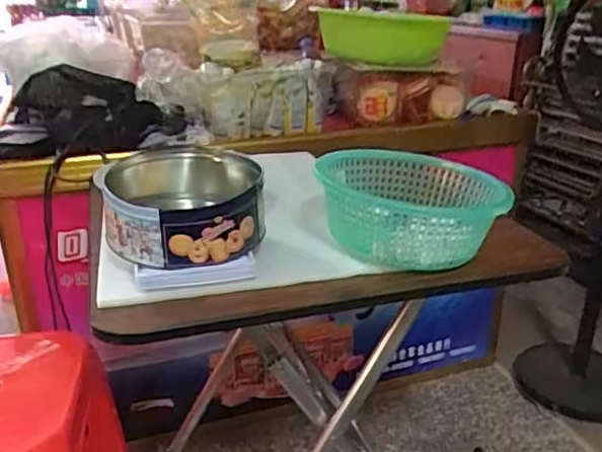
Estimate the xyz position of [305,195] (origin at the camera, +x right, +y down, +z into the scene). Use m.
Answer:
(0.007, -0.049, 0.959)

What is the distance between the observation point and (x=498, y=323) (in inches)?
67.78

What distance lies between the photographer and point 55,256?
1.24 meters

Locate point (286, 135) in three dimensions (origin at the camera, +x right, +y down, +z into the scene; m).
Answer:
(-0.032, -0.197, 1.311)

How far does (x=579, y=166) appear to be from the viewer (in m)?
2.21

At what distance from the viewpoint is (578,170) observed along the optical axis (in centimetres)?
220.5

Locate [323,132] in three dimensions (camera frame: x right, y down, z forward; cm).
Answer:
(5.1, -20.8, 134.4)

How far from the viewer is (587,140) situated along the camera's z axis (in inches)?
84.76

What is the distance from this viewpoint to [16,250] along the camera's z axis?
4.108 ft

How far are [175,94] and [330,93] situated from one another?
355 mm

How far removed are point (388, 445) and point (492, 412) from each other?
0.29m

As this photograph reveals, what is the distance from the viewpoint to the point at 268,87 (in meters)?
1.30

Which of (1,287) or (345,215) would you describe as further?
(1,287)

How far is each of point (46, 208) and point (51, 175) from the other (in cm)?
8.0

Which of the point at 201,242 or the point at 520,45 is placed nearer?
the point at 201,242

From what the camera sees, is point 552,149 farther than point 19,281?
Yes

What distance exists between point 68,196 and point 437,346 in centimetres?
101.8

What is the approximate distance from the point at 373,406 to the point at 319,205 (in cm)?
81.8

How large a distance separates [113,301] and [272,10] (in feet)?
4.45

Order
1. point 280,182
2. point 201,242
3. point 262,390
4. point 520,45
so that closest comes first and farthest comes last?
point 201,242, point 280,182, point 262,390, point 520,45

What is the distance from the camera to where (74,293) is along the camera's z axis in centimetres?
126.3

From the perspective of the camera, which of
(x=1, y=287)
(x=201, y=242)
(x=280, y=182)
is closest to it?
(x=201, y=242)

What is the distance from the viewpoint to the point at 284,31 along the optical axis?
6.288 ft
